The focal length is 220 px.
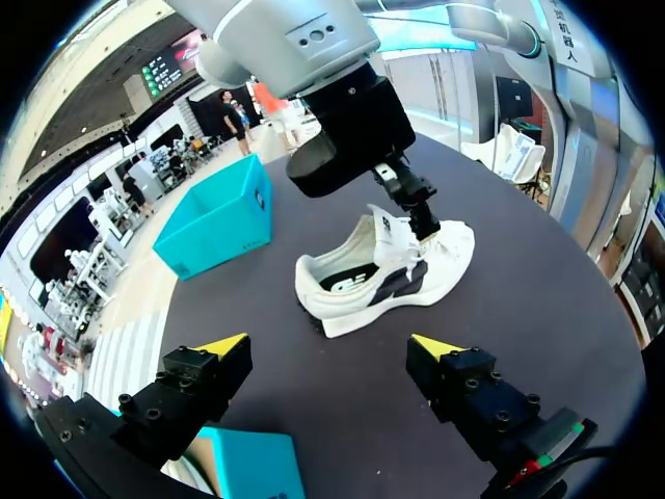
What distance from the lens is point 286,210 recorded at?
59.9cm

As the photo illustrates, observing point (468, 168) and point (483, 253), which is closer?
point (483, 253)

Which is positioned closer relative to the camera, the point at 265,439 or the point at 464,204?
the point at 265,439

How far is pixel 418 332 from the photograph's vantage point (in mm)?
275

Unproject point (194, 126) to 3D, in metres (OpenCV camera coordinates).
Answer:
(-4.369, -4.148, 5.208)

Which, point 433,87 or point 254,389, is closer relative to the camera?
point 254,389

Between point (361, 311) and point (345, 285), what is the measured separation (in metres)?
0.048

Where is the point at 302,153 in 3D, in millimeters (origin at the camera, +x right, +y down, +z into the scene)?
(-25, -93, 186)

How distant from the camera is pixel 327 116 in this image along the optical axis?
13.3cm

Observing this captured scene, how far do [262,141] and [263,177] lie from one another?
5.192 metres

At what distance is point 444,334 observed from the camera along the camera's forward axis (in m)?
0.260

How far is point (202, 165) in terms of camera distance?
5608 millimetres

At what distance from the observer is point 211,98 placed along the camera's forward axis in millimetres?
4826

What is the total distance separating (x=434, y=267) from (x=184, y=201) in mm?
771

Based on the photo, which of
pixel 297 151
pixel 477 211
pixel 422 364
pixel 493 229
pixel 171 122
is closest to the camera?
pixel 422 364

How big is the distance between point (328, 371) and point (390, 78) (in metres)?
5.458

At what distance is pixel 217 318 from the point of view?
39.4cm

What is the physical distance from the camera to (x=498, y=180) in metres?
0.441

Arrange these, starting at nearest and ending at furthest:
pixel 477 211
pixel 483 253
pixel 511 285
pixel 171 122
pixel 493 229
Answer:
pixel 511 285 < pixel 483 253 < pixel 493 229 < pixel 477 211 < pixel 171 122

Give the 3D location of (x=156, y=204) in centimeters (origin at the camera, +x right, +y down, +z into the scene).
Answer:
(-528.1, -153.6, 501.9)

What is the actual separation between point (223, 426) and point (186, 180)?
6921 mm

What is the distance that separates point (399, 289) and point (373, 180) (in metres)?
0.399

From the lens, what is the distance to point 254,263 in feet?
1.573
